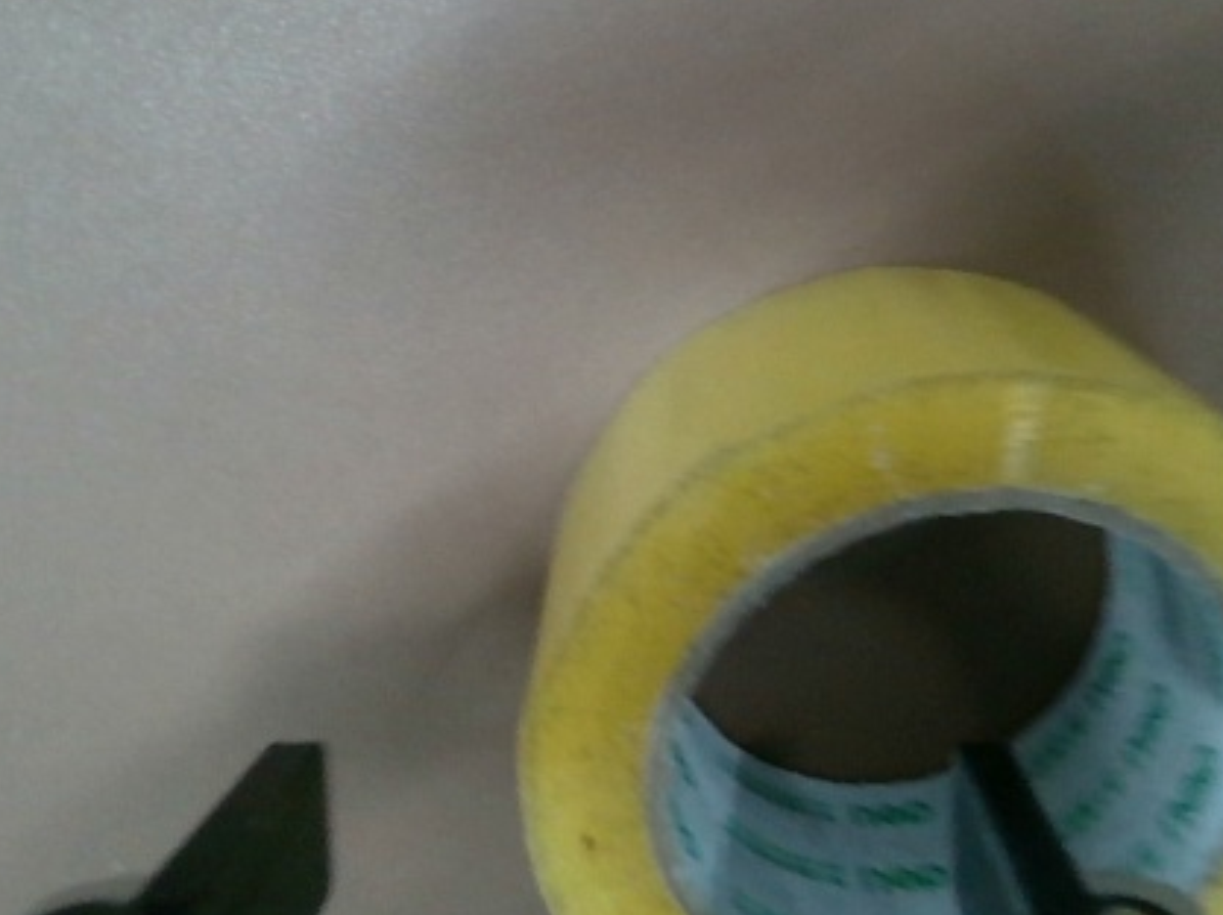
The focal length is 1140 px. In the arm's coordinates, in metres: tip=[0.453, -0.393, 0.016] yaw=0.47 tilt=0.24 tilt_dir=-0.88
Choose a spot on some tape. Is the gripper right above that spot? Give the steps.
Tape: pixel (734, 890)
Spot straight below the gripper: (641, 773)
Offset right in the picture ≈ 0.012 m
Offset up in the picture ≈ -0.011 m
Picture right, in the arm's axes = (cos(yaw), sin(yaw)) = (cos(0.47), sin(0.47)) = (0.892, 0.453)
Picture up, in the arm's axes = (-sin(yaw), cos(yaw)) = (-0.453, 0.892)
Move = offset right · picture right + offset up · picture up = 0.012 · (0.892, 0.453) + (-0.011) · (-0.453, 0.892) = (0.016, -0.004) m
Goal = tip + move = (0.453, -0.393) + (0.016, -0.004) = (0.469, -0.397) m
Distance to move = √(0.016² + (-0.004)²) = 0.016 m
Lined up (within 0.02 m)? 0.016 < 0.02, so yes
